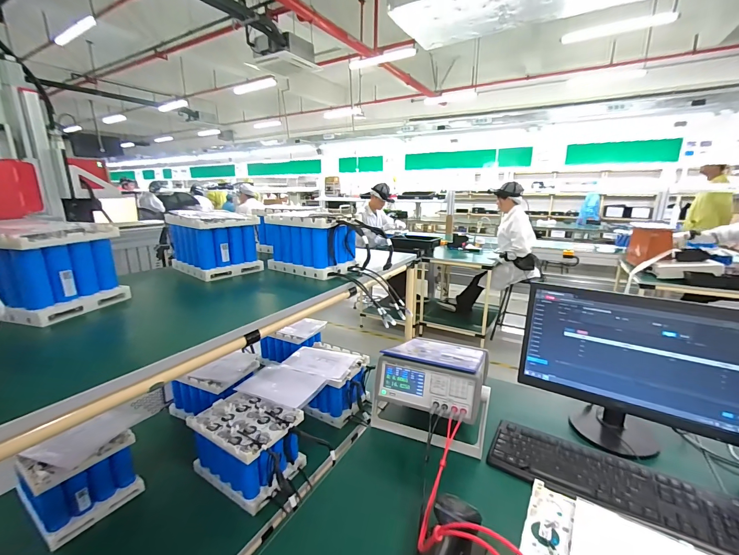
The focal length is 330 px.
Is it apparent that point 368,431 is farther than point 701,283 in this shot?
No

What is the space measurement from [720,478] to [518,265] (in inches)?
85.03

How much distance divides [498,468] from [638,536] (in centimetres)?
31.3

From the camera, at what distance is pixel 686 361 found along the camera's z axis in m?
0.699

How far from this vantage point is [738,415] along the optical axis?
65.9cm

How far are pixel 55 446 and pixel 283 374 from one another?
57.2 cm

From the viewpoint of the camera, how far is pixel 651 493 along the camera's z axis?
62.9 cm

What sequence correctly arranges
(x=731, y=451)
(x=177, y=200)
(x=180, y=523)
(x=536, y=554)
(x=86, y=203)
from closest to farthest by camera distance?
(x=536, y=554) < (x=731, y=451) < (x=180, y=523) < (x=86, y=203) < (x=177, y=200)

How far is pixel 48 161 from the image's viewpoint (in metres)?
1.170

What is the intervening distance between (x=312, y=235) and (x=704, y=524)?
3.162ft

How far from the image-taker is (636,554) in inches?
15.55

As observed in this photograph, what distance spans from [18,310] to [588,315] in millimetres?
1143

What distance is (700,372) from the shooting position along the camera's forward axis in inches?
27.11

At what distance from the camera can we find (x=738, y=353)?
2.132 feet

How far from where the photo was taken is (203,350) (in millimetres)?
548

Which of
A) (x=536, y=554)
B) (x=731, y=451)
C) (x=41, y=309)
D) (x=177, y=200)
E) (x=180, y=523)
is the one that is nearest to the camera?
(x=536, y=554)

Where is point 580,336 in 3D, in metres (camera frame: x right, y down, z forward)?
(0.509, 0.144, 0.806)

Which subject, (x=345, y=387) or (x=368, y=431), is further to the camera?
(x=345, y=387)

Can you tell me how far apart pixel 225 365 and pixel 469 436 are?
737 mm

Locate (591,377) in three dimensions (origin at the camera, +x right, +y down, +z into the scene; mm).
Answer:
(537, 242, 808)

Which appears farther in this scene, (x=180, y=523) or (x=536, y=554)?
(x=180, y=523)

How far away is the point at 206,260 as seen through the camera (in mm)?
915

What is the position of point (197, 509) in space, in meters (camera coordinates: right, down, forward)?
(-0.505, 0.682, 0.980)
